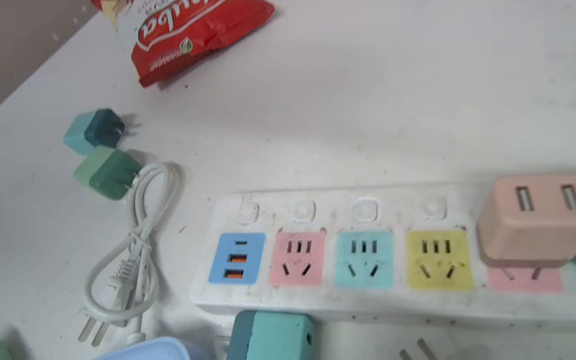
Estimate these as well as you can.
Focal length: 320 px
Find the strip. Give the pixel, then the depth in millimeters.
[366, 308], 171 mm
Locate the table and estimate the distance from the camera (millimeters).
[416, 91], 286 mm
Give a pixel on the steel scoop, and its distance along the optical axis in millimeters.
I can't tell, because I don't see any steel scoop.
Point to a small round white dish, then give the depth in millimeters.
I can't find the small round white dish in this picture.
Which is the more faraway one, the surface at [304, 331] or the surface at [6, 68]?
The surface at [6, 68]
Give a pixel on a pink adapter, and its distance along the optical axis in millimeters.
[539, 214], 122 mm
